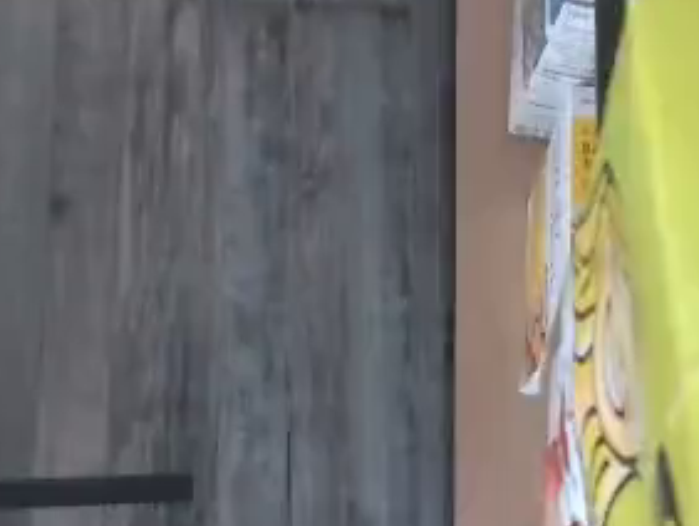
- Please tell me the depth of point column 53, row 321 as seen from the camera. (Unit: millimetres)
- About 1048 millimetres
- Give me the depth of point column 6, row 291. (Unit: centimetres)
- About 105.5 centimetres
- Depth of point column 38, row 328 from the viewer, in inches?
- About 41.2 inches
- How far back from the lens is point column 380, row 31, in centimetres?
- About 111.5 centimetres
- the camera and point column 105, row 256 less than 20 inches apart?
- No
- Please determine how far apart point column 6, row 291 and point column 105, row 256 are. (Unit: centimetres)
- About 7.0 centimetres
